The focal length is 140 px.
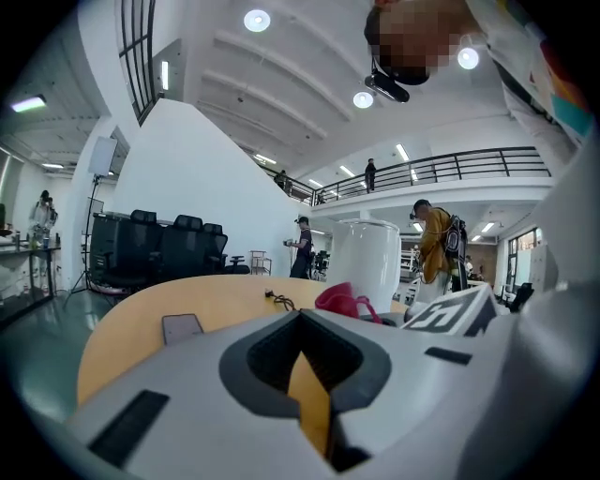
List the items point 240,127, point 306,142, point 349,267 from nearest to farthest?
point 349,267 < point 240,127 < point 306,142

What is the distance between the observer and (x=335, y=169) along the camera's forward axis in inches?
217.20

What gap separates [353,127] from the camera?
3.847 meters

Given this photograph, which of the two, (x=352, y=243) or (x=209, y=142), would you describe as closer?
(x=352, y=243)

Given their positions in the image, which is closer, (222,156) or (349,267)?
(349,267)

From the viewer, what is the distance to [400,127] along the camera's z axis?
2896 mm

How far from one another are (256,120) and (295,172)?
2754 mm

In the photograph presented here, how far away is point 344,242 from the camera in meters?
0.263

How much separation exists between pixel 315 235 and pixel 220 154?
535.5 cm

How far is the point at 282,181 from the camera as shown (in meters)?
5.081

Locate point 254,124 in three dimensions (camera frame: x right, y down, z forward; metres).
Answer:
(-1.534, -3.975, 3.940)

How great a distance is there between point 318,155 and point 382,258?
5.962 meters

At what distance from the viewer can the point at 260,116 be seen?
371.4 centimetres

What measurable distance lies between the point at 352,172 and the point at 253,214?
4.894m

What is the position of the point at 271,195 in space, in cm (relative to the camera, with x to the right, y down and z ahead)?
(-63.5, -101.3, 311.2)

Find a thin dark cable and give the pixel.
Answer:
(278,301)

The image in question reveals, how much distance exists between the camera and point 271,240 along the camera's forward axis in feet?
10.399

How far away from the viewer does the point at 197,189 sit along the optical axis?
2008mm
